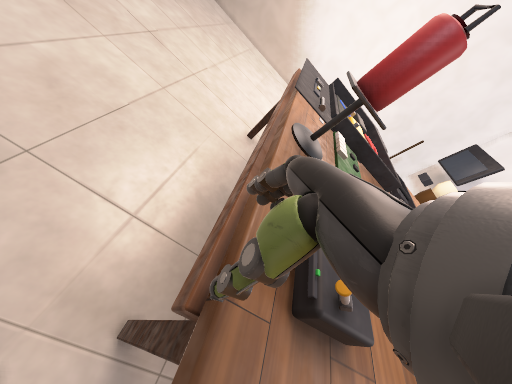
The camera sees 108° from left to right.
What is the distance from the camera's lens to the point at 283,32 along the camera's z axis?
2.948 metres

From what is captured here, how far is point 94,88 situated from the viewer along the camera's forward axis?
3.387ft

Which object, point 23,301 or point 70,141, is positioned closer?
point 23,301

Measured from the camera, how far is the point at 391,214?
0.063 m

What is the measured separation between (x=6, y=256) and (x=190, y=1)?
10.148 ft

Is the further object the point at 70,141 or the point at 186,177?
the point at 186,177

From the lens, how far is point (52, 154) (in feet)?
2.581

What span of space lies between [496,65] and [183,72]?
4.141 meters

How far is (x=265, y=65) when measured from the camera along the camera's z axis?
3085mm

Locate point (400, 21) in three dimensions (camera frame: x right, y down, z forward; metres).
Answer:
(1.970, -2.324, 2.558)

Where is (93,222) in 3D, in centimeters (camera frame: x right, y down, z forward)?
(-67.0, 12.6, 77.4)

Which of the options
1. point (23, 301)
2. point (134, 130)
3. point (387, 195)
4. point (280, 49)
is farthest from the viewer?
point (280, 49)

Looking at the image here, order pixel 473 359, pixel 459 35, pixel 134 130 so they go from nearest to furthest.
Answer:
pixel 473 359, pixel 459 35, pixel 134 130

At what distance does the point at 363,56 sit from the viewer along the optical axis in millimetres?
2894

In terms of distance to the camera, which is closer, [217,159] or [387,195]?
[387,195]

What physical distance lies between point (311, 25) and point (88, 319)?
3911mm

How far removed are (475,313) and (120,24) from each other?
2104mm

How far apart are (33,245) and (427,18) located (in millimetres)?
4322

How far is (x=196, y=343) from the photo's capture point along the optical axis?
20.6 cm

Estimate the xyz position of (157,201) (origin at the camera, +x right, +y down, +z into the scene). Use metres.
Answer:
(-0.514, 0.050, 0.979)

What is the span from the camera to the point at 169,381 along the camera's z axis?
27.94 inches

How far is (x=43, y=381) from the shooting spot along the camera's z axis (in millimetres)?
542

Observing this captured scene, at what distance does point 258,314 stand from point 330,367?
15.4 centimetres
